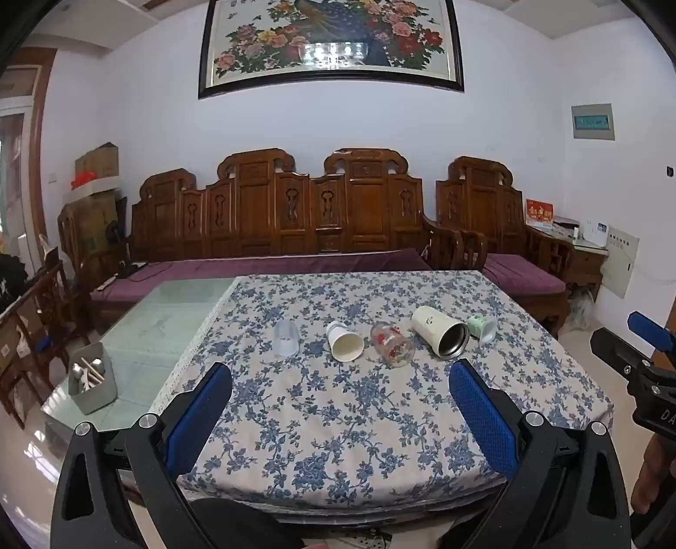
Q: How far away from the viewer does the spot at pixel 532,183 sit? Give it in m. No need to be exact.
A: 1.57 m
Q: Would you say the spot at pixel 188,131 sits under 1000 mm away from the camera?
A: nope
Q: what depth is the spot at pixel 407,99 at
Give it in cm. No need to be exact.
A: 145 cm
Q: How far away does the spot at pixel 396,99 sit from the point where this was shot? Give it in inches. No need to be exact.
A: 57 in
